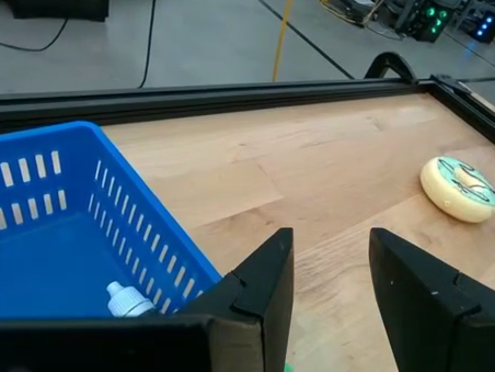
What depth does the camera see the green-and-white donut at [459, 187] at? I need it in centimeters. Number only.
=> 34.7
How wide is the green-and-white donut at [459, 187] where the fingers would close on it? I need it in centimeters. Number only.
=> 8.0
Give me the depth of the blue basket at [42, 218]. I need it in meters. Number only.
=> 0.193
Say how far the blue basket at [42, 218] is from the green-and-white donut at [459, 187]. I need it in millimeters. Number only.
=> 336
